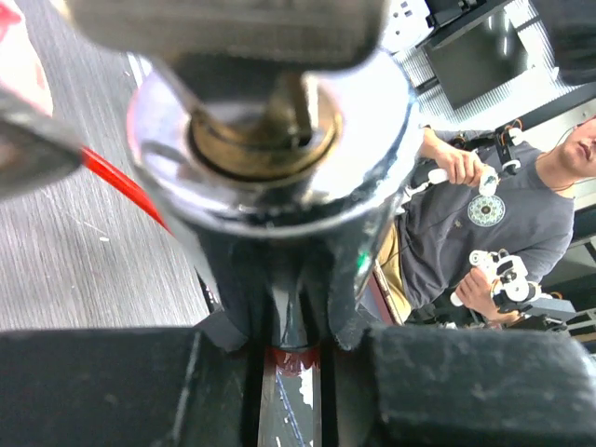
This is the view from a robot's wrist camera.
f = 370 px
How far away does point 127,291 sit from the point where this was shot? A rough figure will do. About 0.33m
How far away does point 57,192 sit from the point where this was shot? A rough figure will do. About 0.31m
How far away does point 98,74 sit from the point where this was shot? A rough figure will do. About 0.41m
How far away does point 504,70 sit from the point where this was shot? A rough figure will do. About 3.49m
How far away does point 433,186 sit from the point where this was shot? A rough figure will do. About 1.12m
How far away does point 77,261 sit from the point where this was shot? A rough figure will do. About 0.30m
